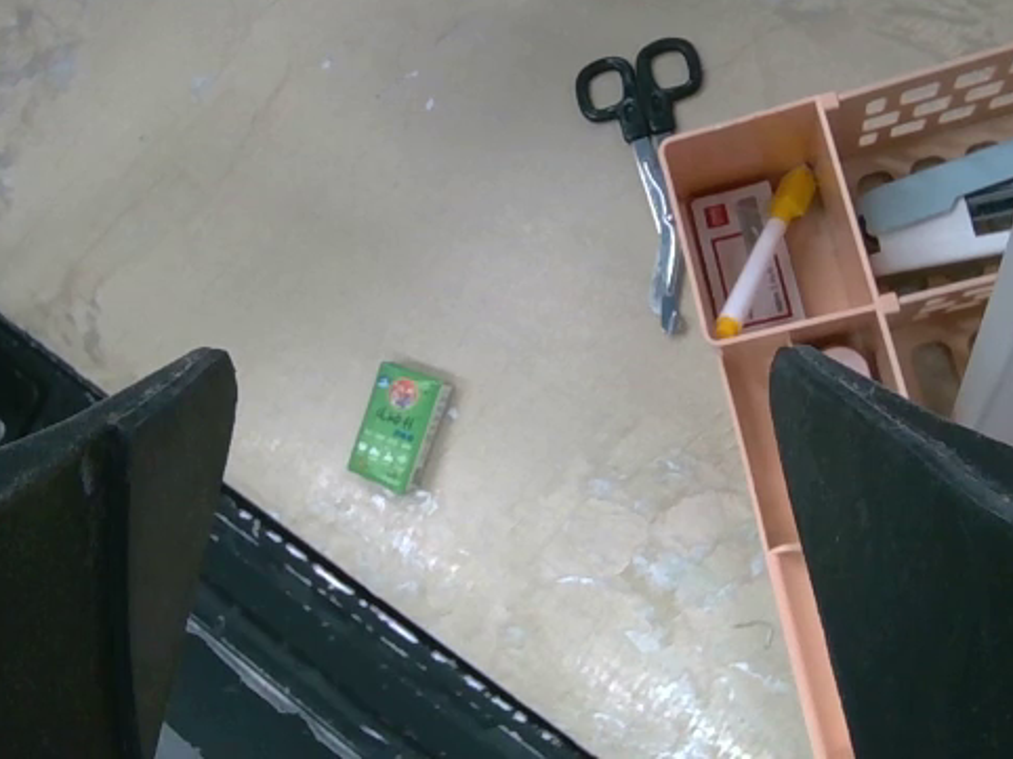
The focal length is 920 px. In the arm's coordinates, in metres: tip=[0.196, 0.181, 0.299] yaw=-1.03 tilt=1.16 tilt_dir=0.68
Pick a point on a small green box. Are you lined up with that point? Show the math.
Small green box: at (410, 396)
Spot straight below the gripper: (705, 445)
Offset right in the picture ≈ -0.138 m
Offset up in the picture ≈ 0.026 m
Picture right, in the arm's axes = (cos(yaw), sin(yaw)) = (cos(-1.03), sin(-1.03)) = (0.515, -0.857)
Picture up, in the arm's axes = (-sin(yaw), cos(yaw)) = (0.857, 0.515)
Move = offset right × picture right + offset up × picture up = -0.138 × (0.515, -0.857) + 0.026 × (0.857, 0.515) = (-0.049, 0.132) m
Target = tip + move = (0.196, 0.181) + (-0.049, 0.132) = (0.147, 0.313) m
Distance to move = √((-0.049)² + 0.132²) = 0.141 m
Lined up (within 0.02 m)? 0.141 ≥ 0.02, so no
